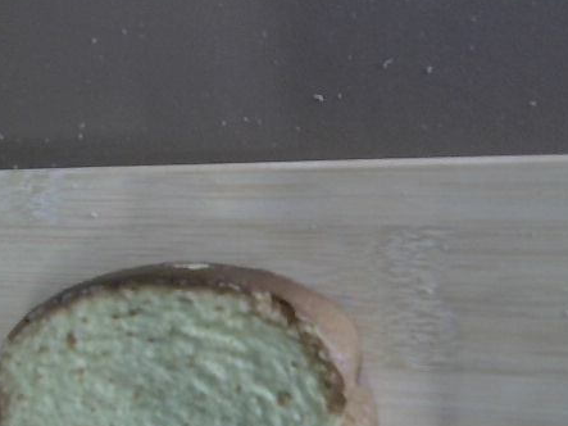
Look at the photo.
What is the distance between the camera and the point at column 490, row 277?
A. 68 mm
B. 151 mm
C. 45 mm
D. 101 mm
B.
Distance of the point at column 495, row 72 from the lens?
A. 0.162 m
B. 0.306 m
A.
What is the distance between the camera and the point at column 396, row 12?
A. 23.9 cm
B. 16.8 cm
B.
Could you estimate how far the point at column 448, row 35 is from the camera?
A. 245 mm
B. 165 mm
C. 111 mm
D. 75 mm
B.
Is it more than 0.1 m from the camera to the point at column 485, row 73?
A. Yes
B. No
A.
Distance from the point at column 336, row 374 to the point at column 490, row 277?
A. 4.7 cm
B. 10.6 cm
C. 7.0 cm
A.
